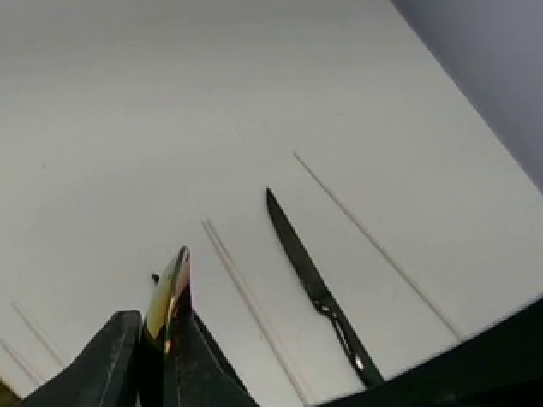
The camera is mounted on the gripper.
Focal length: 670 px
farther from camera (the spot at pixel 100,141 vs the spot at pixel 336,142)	The spot at pixel 336,142
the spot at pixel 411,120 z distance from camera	28 inches
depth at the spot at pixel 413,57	31 inches
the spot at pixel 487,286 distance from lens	25 inches
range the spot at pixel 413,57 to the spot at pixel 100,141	16 inches
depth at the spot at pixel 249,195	23 inches
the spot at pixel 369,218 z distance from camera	24 inches
